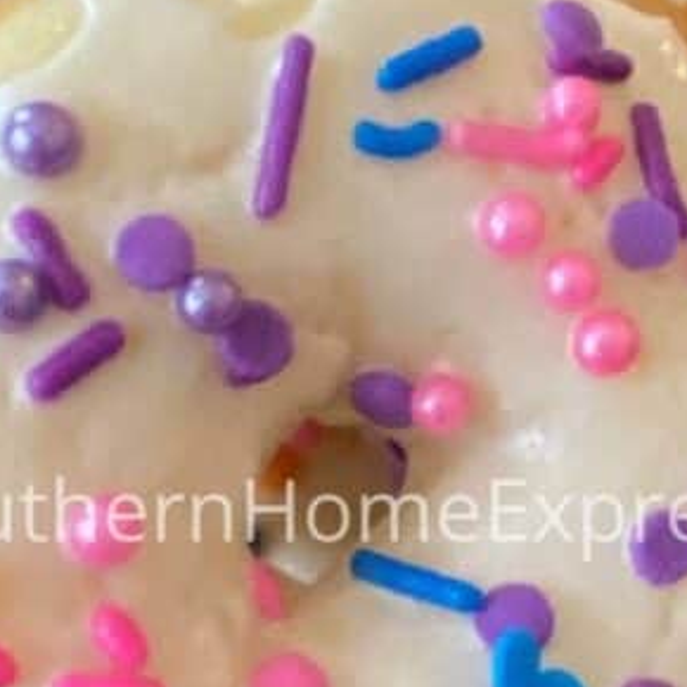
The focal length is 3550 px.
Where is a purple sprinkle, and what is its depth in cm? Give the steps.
Location: (283, 129)
Edges: (261, 216), (302, 36)
Size in the image = √((302 − 261)² + (216 − 36)²) = 185 px
Real size ≈ 1.1 cm
Depth = focal length × real size / size in the image = 3550 × 1.1 / 185 = 21.1 cm
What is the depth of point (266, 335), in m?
0.214
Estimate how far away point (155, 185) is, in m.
0.215
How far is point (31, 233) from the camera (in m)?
0.209
